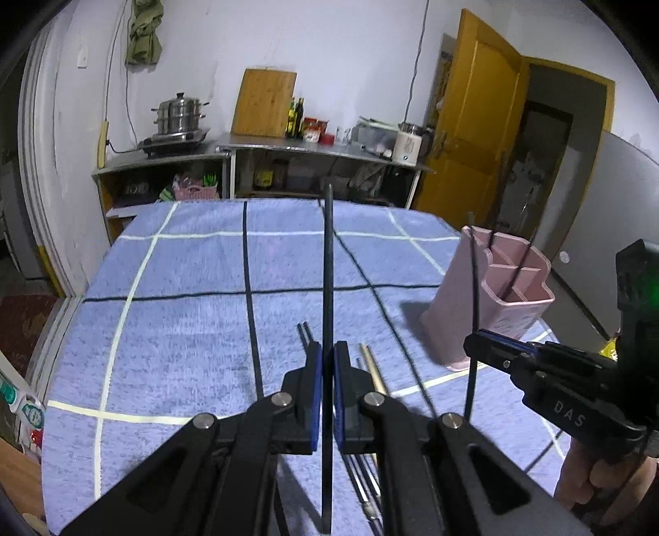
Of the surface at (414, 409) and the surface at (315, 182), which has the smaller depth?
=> The surface at (414, 409).
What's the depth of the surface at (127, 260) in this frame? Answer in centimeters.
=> Roughly 30.1 centimeters.
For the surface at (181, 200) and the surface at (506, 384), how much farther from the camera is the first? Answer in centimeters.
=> Roughly 77.3 centimeters.
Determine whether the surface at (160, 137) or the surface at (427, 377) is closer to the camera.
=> The surface at (427, 377).
